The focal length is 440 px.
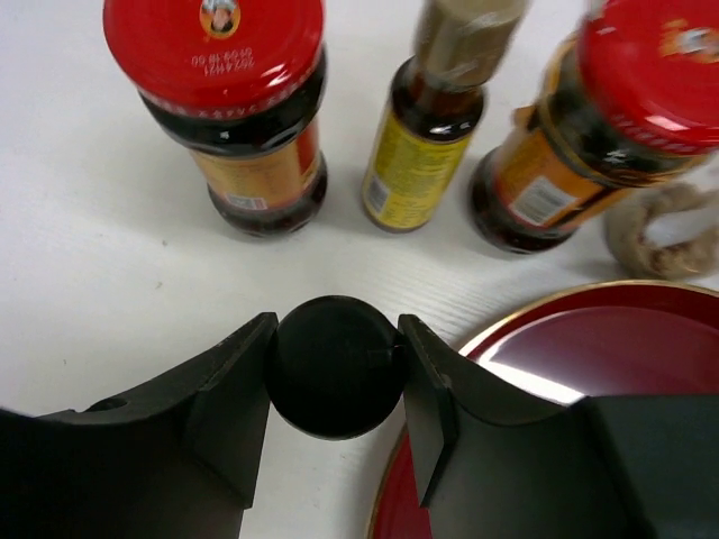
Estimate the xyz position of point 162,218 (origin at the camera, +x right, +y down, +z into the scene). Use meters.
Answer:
(-0.110, -0.033, 0.253)

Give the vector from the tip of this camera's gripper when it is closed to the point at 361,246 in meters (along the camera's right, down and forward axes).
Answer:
(0.010, -0.034, 0.106)

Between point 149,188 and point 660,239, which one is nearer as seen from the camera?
point 660,239

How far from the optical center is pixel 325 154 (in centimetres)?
26.7

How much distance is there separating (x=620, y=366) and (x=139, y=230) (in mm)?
284

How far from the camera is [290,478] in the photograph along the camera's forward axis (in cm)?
22.6

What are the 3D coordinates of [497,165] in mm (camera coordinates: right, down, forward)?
(73, -55, 219)

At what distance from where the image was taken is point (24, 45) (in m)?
0.27

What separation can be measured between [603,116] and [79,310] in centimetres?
26.1

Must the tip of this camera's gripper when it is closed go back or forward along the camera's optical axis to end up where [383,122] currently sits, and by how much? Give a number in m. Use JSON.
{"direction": "forward", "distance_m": 0.029}

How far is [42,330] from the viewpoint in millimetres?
236

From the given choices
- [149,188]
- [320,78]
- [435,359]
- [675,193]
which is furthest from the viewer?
[149,188]

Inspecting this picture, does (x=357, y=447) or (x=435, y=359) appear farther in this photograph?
(x=357, y=447)

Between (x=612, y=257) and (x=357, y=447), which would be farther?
(x=612, y=257)

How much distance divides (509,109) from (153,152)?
22.4 centimetres

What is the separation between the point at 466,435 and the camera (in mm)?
63

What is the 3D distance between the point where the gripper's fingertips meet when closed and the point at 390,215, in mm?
97

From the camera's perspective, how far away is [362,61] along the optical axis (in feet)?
0.93

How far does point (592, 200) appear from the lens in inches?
7.08

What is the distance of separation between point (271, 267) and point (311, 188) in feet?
0.18

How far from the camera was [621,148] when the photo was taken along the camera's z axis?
0.473 ft

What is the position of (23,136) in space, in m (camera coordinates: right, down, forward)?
(-0.197, -0.084, 0.260)

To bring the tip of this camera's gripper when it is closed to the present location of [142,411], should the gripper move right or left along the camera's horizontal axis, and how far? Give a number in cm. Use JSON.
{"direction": "left", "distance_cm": 2.8}

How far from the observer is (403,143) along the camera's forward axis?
0.17 meters

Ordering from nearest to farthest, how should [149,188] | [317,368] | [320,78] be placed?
[317,368] < [320,78] < [149,188]

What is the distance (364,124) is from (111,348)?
196 mm

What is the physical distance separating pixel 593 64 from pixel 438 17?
5.4cm
